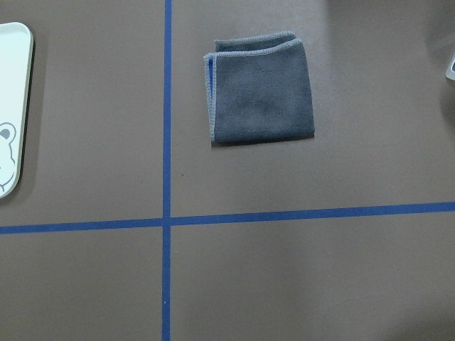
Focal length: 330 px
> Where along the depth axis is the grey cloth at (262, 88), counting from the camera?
0.404 metres
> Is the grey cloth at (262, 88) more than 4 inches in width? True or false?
true
